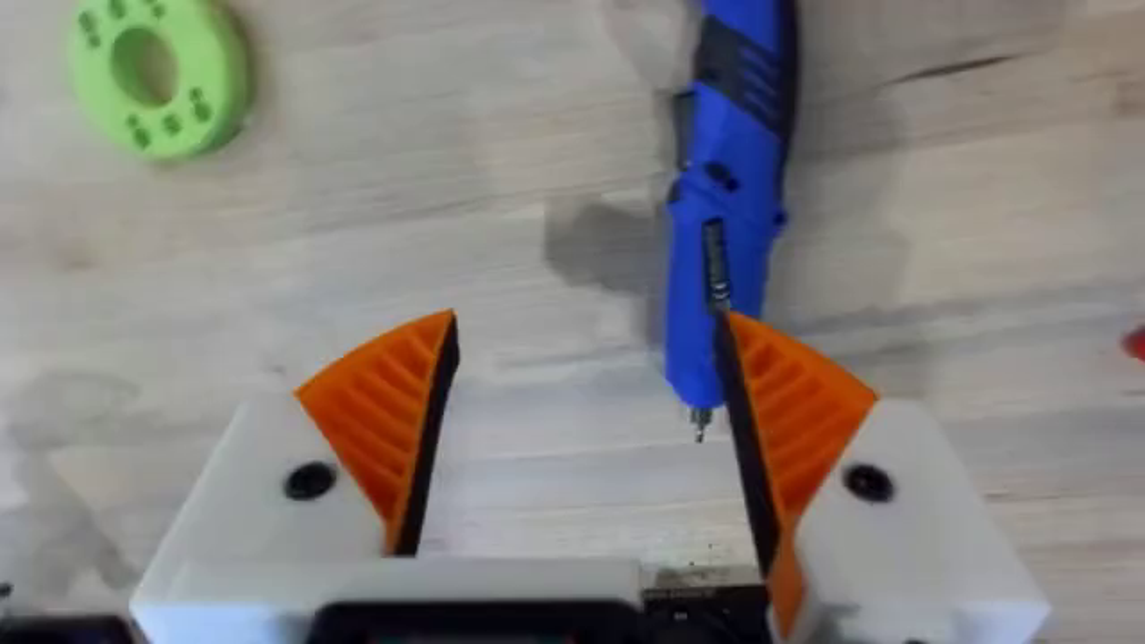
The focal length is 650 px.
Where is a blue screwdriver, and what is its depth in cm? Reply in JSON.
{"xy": [732, 163], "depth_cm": 28.5}
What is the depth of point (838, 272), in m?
0.332
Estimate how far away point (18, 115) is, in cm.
36.3
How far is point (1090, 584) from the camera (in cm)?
36.4
